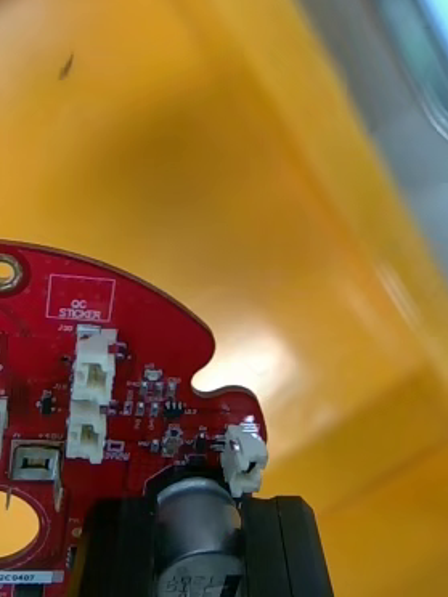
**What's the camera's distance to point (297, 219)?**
23.9 cm

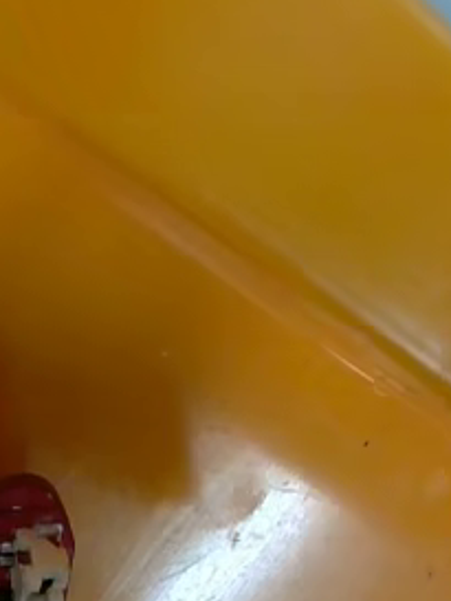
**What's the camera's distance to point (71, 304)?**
11.2 cm

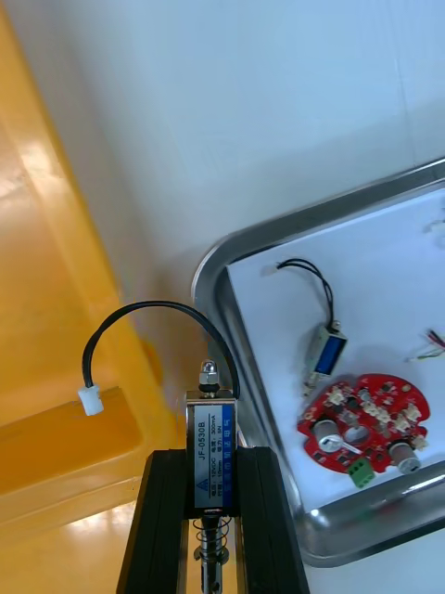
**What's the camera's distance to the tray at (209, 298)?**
20.7 cm

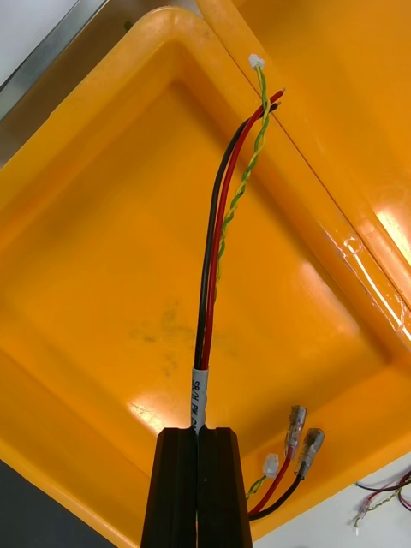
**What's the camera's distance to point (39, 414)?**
29.2 cm

